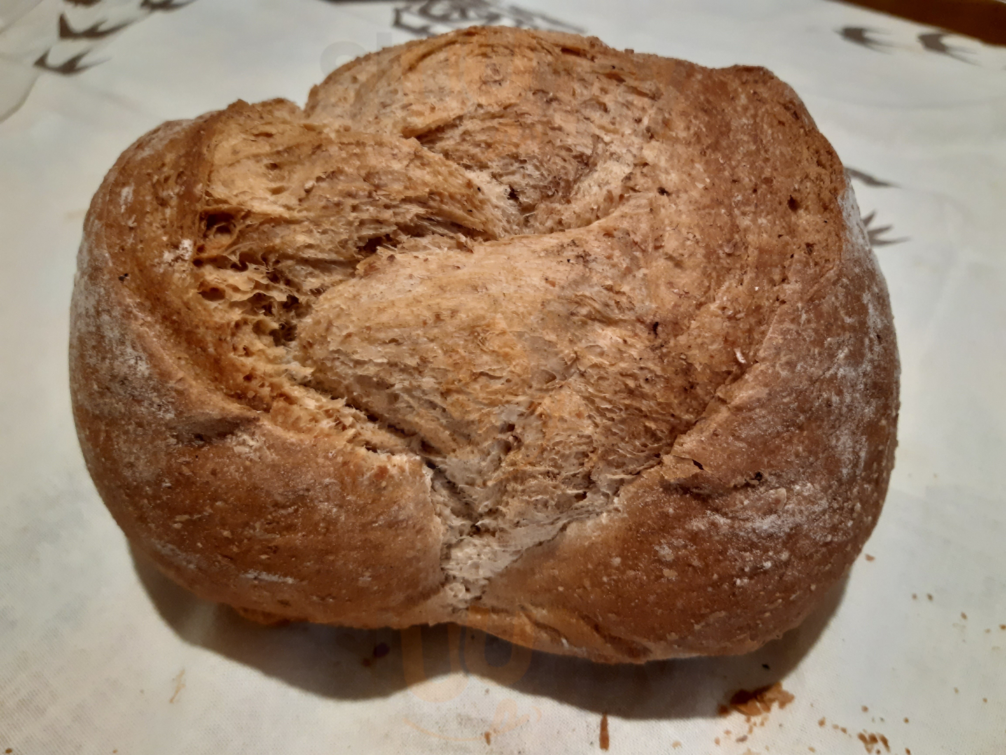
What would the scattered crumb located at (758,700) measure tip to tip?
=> 20 mm
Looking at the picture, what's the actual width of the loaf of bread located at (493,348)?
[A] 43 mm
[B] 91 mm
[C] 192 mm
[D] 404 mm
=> [C]
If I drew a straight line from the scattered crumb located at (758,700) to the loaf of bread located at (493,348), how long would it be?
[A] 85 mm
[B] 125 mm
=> [B]
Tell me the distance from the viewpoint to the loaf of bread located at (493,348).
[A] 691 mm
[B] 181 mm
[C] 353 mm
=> [B]
